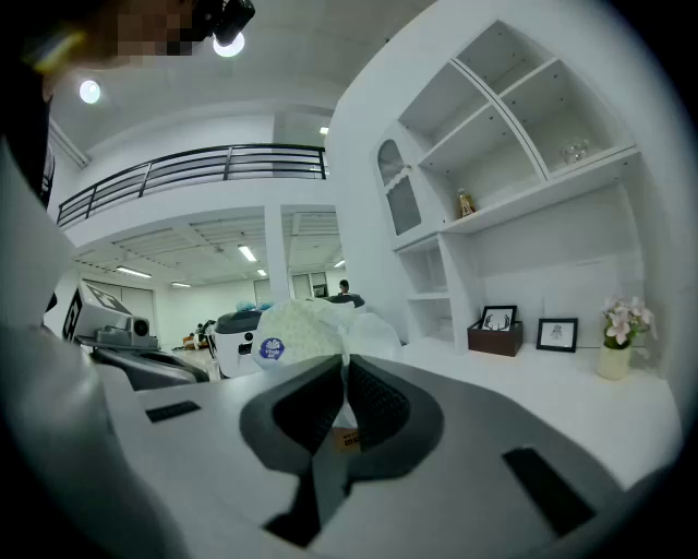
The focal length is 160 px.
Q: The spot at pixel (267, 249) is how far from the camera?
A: Approximately 1.86 m.
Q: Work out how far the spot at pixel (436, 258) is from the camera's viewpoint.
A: Approximately 0.86 m.
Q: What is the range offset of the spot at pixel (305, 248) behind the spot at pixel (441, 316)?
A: Approximately 3.27 m.
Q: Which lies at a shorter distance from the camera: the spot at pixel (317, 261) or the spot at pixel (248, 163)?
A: The spot at pixel (248, 163).
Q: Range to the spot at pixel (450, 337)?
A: Approximately 0.72 m.
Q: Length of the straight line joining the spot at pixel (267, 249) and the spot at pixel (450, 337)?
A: Approximately 1.99 m.
